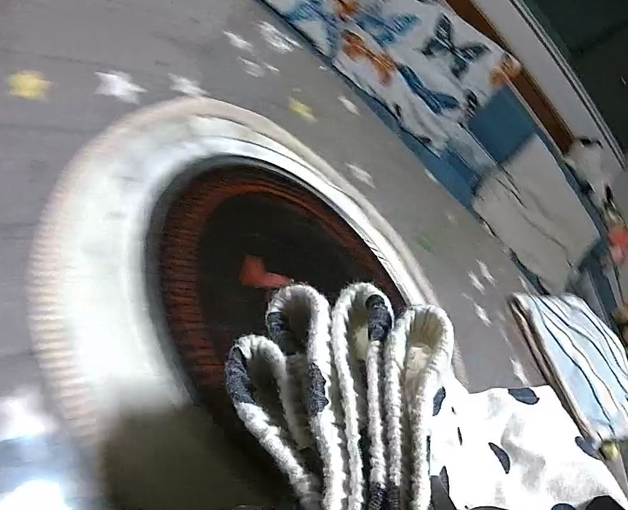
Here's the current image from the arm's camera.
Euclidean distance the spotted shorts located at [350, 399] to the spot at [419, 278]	32.3 centimetres
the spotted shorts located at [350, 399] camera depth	12.6 centimetres
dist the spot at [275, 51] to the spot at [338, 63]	127.2 centimetres
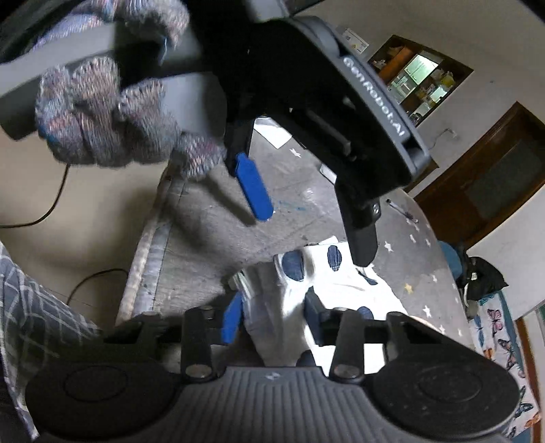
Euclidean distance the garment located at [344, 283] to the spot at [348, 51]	15.0 centimetres
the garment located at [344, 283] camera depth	17.8 centimetres
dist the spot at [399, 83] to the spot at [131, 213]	470.0 centimetres
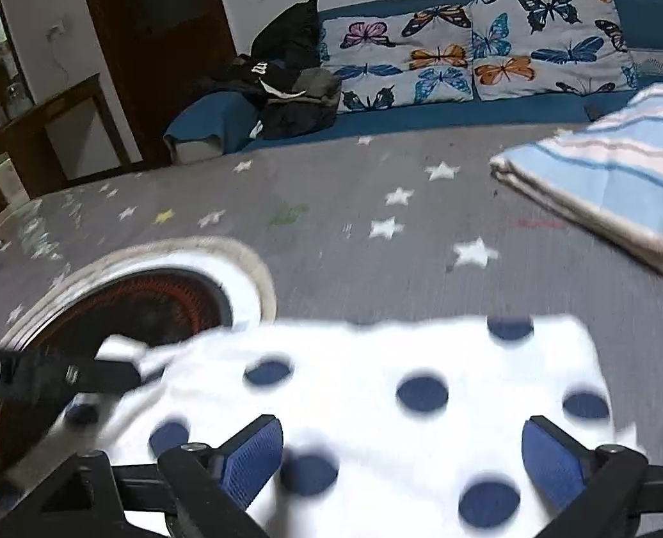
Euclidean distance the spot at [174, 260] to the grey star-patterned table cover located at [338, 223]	14.6 centimetres
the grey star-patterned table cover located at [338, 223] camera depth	35.9 centimetres
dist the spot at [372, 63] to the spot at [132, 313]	156.1 centimetres
